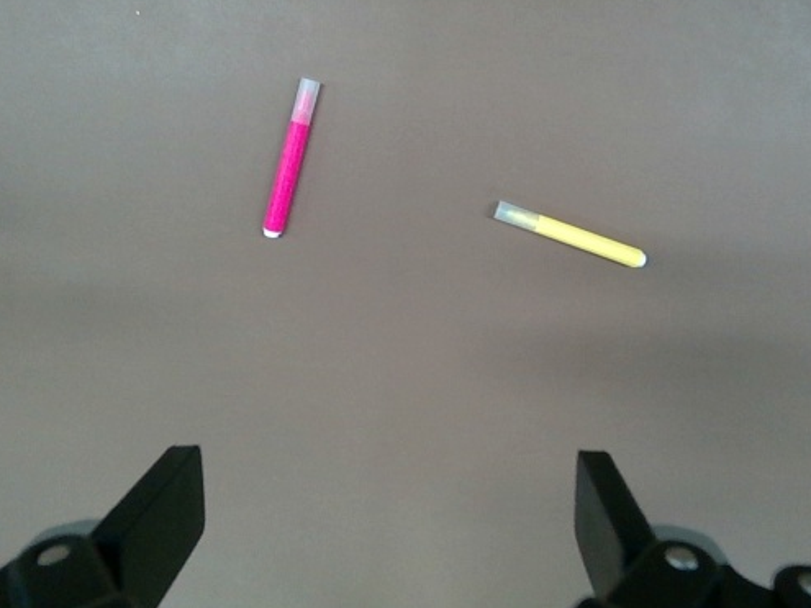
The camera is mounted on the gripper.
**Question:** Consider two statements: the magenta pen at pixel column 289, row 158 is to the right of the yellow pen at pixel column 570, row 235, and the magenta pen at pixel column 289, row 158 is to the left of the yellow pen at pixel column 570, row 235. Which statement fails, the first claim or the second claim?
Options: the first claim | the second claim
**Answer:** the first claim

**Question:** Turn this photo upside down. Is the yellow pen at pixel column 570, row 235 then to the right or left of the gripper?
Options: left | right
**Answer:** left

